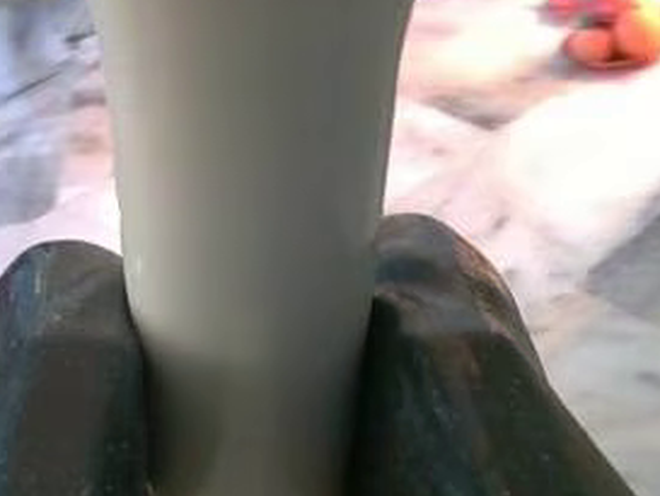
Looking through the camera, the surface at (192, 68) is about 2.5 in away.
When the surface at (332, 197) and the surface at (579, 39) are compared by camera distance, the farther is the surface at (579, 39).
Relative to the camera, the surface at (160, 482) sits at a depth of 3.5 in.
In the real scene, the surface at (332, 494) and the surface at (332, 197) are separated by 1.3 in, point to point.
